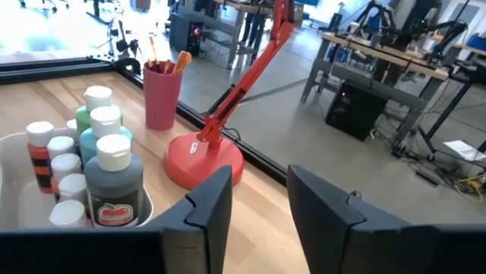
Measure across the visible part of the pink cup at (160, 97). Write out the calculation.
True span ≈ 6.3 cm
Edge pixels: (145, 95), (177, 101)
Span in pixels = √((177 - 145)² + (101 - 95)²) = 33 px
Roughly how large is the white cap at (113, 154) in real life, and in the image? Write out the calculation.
True span ≈ 3.2 cm
Edge pixels: (112, 135), (115, 171)
Span in pixels = √((115 - 112)² + (171 - 135)²) = 36 px
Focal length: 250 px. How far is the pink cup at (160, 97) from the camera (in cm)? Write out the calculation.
Distance from the camera = focal length · true span / span in pixels = 250 · 6.3 / 33 = 47.7 cm
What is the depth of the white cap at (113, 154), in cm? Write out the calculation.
Distance from the camera = focal length · true span / span in pixels = 250 · 3.2 / 36 = 22.2 cm
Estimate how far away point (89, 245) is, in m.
0.034
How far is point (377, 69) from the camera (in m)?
2.687
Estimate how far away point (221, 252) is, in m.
0.079
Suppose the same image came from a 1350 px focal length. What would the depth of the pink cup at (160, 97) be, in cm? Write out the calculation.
Distance from the camera = focal length · true span / span in pixels = 1350 · 6.3 / 33 = 257.7 cm
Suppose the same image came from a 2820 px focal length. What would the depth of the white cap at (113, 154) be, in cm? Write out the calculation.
Distance from the camera = focal length · true span / span in pixels = 2820 · 3.2 / 36 = 250.7 cm
